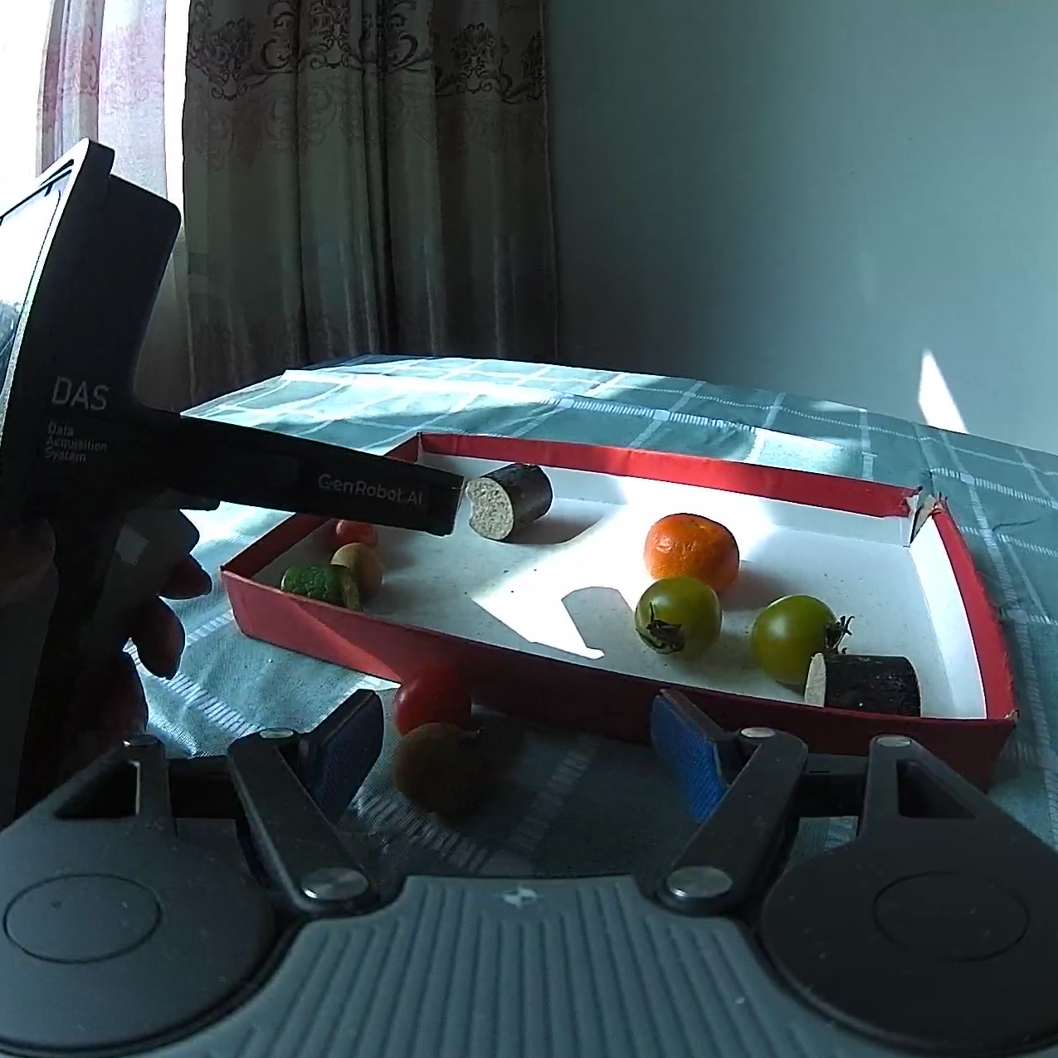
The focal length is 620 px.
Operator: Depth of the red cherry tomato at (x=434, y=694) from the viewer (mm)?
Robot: 199 millimetres or so.
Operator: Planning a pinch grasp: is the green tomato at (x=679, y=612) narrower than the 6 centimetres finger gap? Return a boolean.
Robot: True
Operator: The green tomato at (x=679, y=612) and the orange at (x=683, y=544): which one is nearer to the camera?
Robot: I'd say the green tomato.
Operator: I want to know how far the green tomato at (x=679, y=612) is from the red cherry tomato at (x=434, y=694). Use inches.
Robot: ~3.7 inches
